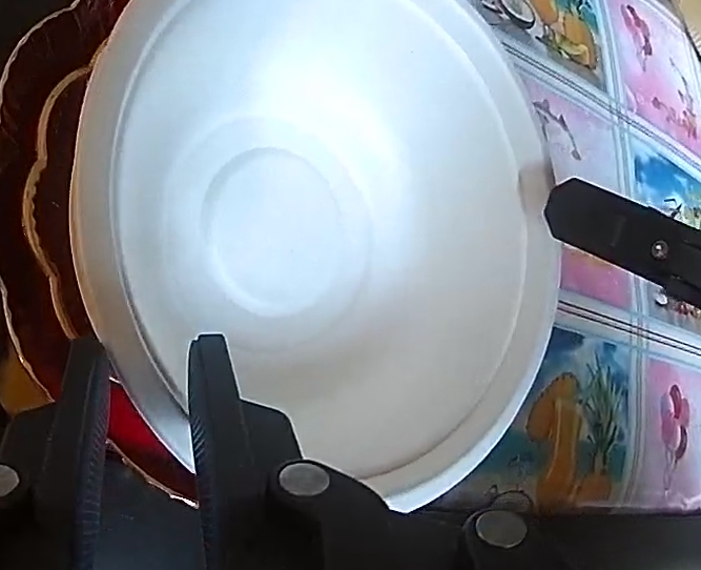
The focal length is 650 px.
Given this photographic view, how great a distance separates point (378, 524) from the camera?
77 millimetres

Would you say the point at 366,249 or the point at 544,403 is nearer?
the point at 366,249

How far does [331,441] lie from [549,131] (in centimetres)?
26.1

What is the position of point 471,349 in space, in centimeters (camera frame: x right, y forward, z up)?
(3.9, 20.2, -2.1)

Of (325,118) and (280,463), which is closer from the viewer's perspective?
(280,463)

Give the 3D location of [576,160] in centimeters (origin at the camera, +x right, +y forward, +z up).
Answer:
(14.2, 37.7, 6.9)

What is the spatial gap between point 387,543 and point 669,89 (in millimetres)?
509

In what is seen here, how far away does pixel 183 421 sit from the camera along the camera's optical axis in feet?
0.418

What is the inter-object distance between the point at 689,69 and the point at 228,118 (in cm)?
50.9

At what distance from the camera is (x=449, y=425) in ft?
0.623

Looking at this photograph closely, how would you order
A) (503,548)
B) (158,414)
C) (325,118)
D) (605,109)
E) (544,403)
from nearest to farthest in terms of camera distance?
(503,548) < (158,414) < (325,118) < (544,403) < (605,109)

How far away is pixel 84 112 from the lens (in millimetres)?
122

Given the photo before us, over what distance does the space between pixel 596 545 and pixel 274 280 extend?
25.4cm

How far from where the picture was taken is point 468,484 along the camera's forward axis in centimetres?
28.1

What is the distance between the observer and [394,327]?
8.08 inches

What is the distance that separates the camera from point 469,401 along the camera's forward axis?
0.194 m

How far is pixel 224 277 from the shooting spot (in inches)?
6.89

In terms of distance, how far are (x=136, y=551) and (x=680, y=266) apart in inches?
7.43

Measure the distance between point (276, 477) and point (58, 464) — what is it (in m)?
0.030

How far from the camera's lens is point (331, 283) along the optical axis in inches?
7.89

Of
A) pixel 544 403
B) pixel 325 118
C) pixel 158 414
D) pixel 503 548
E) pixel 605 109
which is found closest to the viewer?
pixel 503 548

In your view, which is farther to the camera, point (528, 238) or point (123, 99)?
point (528, 238)

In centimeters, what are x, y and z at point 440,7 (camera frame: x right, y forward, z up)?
(3.1, 18.1, 8.0)
